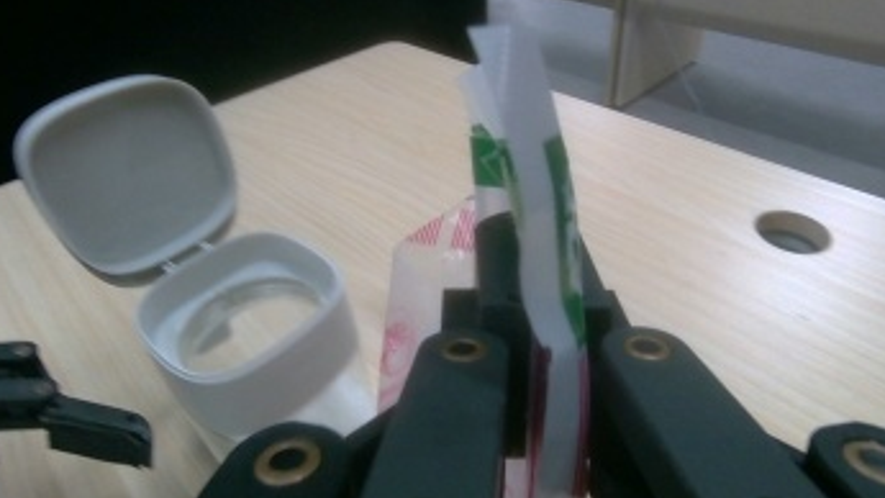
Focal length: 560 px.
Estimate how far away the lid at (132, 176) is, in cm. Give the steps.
Physical size ~ 7.7 cm
Opposite edges: (88, 87), (173, 257)
Size in the image = sqrt((173 - 88)**2 + (257 - 87)**2) = 190 px
Distance from the camera = focal length * physical size / size in the image = 560 * 7.7 / 190 = 22.7 cm
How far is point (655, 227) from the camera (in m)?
0.414
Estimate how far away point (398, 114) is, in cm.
57.6
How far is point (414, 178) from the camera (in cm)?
48.0
